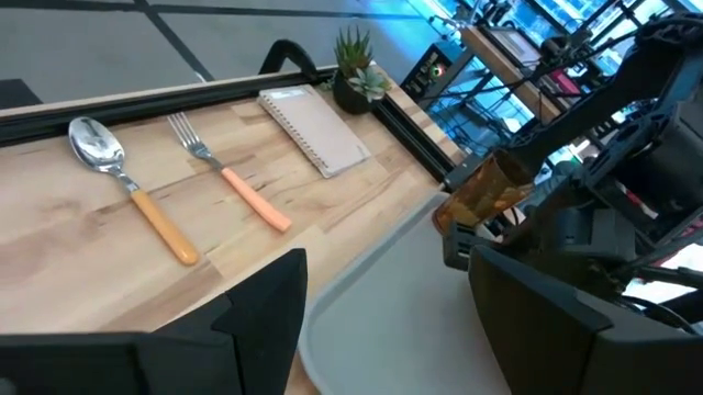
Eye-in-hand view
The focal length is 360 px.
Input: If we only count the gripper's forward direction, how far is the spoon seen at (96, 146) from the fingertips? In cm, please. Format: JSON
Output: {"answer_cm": 26.8}
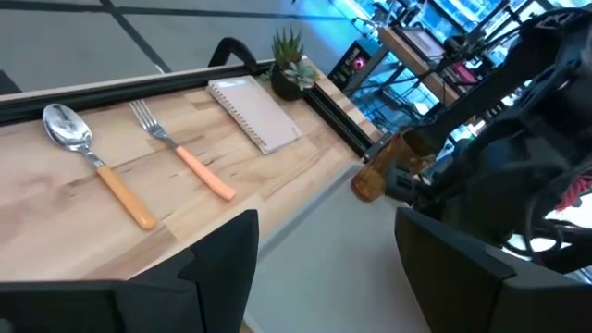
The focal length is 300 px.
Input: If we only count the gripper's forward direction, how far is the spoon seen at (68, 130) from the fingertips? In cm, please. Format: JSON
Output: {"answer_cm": 26.0}
